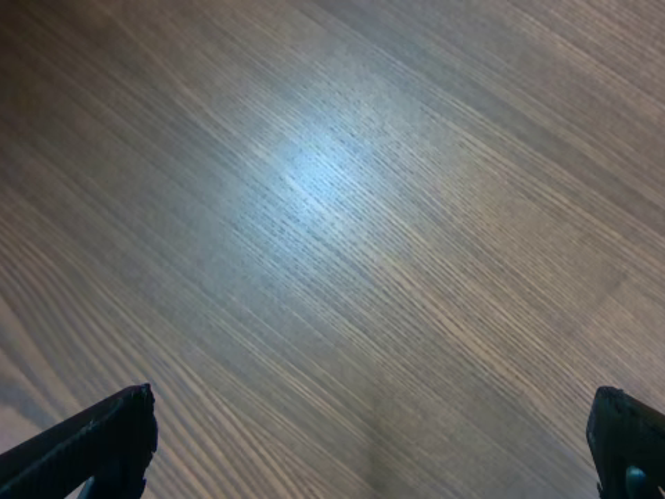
point x=513, y=114 range from camera ... 0.28 m
point x=75, y=125 distance from lens ... 0.32 m
dist point x=514, y=293 to point x=103, y=43 ... 0.32 m
point-to-point distance point x=207, y=415–point x=75, y=125 ... 0.21 m
nearer the camera, point x=358, y=452 or point x=103, y=43 ... point x=358, y=452
point x=341, y=394 depth ... 0.27 m
point x=207, y=415 z distance from camera ... 0.29 m
